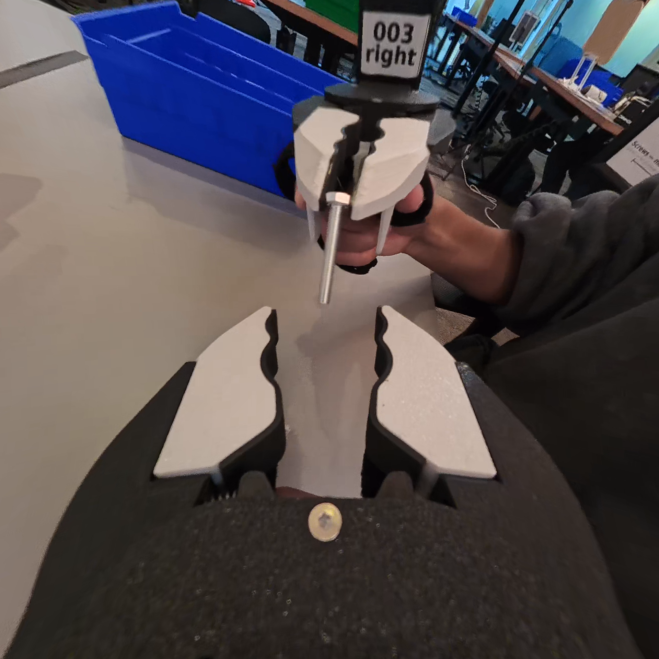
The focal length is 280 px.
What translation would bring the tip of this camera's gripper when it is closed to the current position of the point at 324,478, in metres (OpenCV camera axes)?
(-0.003, 0.122, 0.066)

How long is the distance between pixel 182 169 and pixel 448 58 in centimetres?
627.0

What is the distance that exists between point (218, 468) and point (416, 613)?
4.4 centimetres

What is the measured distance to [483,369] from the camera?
14.70 inches

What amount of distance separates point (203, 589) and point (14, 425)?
0.22 meters

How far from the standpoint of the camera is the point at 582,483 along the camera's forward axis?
0.796ft

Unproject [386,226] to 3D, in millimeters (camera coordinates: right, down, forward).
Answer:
(31, -56, 150)

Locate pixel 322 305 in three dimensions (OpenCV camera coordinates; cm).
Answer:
(-0.7, -2.6, 30.3)

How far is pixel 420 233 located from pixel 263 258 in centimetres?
17.1

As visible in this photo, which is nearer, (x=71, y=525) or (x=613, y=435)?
(x=71, y=525)

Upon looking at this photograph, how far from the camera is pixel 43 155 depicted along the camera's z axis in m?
0.29

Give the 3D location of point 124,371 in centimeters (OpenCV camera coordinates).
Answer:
(-15.3, 3.1, 20.6)

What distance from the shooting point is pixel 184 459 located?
0.206 ft

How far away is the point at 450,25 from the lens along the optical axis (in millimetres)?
4074

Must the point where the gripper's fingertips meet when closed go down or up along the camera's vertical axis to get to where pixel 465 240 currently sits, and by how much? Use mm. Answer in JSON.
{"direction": "up", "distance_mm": 89}

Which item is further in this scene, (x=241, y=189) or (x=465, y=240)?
(x=241, y=189)

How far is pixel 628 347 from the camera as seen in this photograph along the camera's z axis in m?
0.24

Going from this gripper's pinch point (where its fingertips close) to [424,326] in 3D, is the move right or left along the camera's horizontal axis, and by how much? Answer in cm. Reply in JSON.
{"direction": "right", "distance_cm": 11.6}

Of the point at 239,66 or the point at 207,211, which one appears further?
the point at 239,66

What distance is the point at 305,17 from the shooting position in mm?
1183

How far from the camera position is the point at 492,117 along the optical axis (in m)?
2.37

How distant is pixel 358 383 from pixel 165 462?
0.699 feet

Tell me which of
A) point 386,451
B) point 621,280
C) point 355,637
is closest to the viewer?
point 355,637

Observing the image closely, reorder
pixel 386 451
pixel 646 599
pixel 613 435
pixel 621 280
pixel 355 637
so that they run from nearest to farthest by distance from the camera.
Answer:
pixel 355 637
pixel 386 451
pixel 646 599
pixel 613 435
pixel 621 280

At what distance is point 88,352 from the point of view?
20.6cm

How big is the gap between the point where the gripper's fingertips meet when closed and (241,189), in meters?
0.31

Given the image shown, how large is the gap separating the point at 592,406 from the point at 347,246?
0.27m
